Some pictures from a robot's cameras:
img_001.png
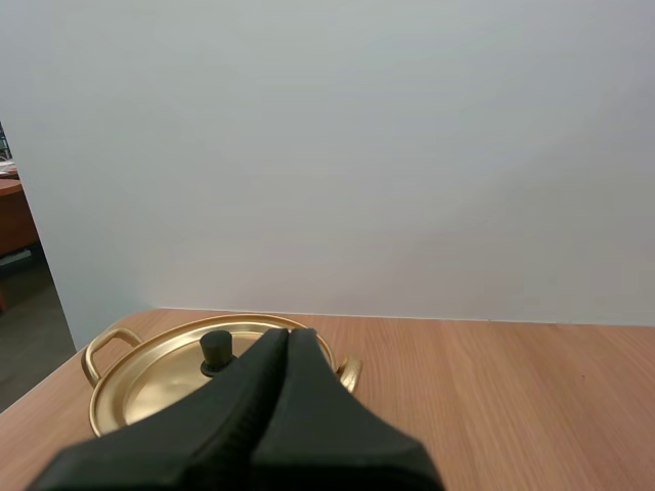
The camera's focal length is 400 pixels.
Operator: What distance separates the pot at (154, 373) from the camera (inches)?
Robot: 11.8 inches.
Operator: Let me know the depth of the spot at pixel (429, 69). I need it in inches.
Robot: 15.8 inches.
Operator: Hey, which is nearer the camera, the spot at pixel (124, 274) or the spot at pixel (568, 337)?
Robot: The spot at pixel (568, 337).
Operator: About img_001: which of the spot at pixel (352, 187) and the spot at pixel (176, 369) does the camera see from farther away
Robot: The spot at pixel (352, 187).
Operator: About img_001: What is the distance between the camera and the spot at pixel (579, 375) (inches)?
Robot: 15.2 inches.
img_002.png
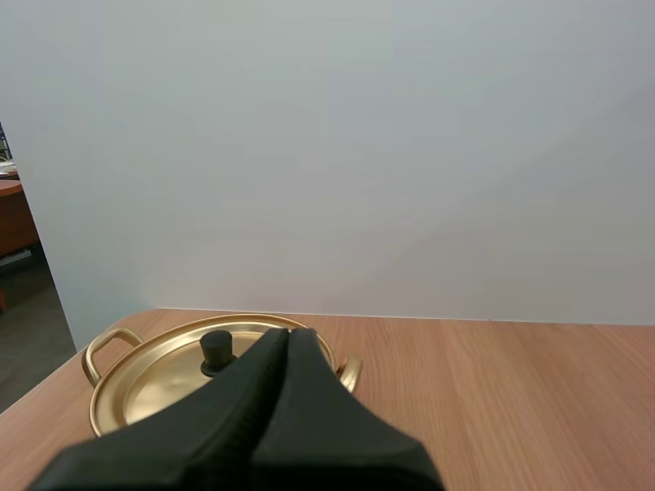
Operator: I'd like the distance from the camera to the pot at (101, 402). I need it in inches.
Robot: 10.4 inches.
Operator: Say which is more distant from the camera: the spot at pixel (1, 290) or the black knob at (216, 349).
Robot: The spot at pixel (1, 290).
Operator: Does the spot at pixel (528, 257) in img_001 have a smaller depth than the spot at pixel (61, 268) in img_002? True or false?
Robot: True.
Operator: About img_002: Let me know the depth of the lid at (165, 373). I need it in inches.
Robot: 11.7 inches.
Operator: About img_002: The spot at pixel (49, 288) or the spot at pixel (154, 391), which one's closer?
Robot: The spot at pixel (154, 391).
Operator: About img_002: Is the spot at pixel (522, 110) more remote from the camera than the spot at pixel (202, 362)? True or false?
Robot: True.
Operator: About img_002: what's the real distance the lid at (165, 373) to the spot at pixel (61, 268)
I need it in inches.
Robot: 14.4 inches.
